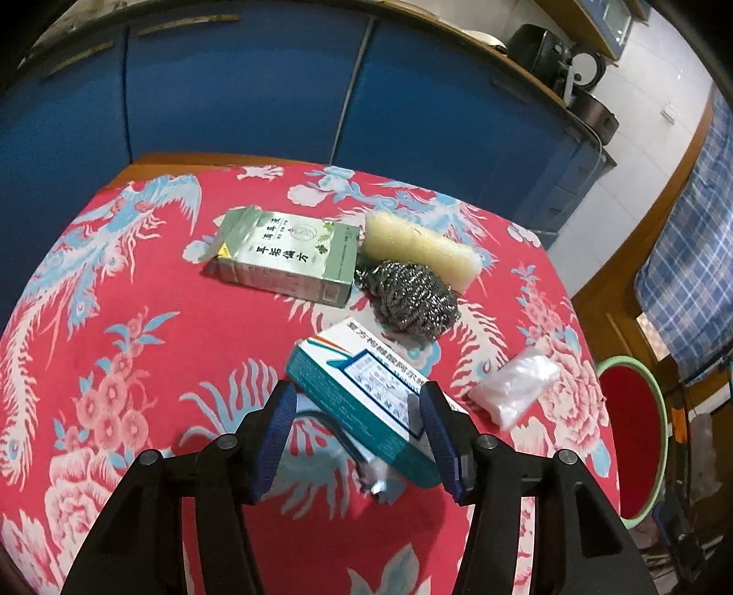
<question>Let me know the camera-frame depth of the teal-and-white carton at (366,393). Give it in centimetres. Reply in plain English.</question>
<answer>The distance between the lens and the teal-and-white carton at (366,393) is 12.0 cm.</answer>
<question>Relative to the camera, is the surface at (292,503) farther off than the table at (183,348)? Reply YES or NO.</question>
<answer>NO</answer>
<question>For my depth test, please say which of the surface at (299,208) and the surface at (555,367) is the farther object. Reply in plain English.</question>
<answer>Comparing the surface at (555,367) and the surface at (299,208), the more distant object is the surface at (299,208).</answer>
